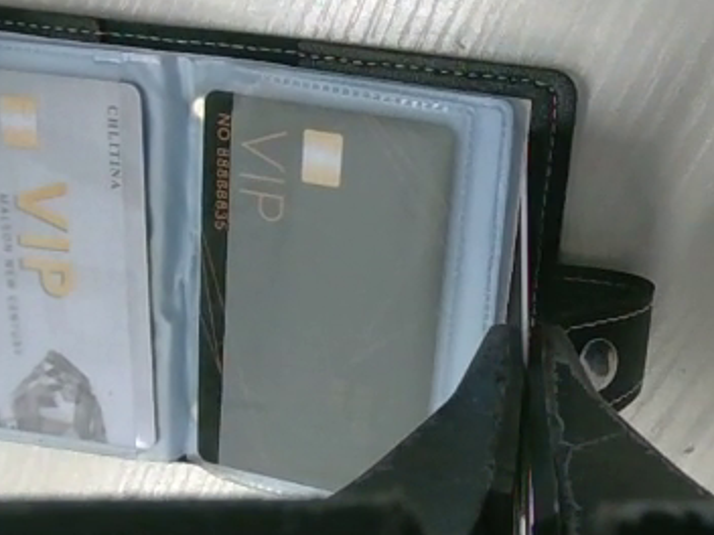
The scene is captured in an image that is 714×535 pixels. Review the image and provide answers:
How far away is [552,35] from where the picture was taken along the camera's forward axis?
16.8cm

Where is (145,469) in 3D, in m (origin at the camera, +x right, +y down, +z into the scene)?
(-0.051, 0.050, 0.235)

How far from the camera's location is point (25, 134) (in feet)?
0.666

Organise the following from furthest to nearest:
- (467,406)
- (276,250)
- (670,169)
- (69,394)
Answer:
(69,394) > (276,250) > (670,169) > (467,406)

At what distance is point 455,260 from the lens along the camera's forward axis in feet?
0.585

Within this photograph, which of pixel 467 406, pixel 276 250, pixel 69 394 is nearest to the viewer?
pixel 467 406

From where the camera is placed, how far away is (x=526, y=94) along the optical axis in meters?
0.169

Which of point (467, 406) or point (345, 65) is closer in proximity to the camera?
point (467, 406)

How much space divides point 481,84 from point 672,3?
1.58 inches

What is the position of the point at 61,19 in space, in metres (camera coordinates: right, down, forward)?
(-0.061, -0.053, 0.200)

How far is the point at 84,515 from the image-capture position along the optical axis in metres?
0.037

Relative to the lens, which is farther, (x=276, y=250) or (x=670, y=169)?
(x=276, y=250)

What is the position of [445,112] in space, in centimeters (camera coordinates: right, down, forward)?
(1.8, -3.0, 17.0)

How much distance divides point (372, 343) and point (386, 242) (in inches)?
0.90

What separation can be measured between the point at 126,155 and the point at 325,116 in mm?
46

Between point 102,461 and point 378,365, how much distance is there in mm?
87

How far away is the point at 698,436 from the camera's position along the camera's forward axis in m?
0.183

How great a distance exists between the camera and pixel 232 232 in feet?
0.634

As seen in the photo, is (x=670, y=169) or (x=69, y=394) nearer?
(x=670, y=169)

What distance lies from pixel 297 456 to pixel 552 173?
8.6 centimetres

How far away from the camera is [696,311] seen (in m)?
0.174

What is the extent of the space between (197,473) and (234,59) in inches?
4.05

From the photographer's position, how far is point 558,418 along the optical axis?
97mm
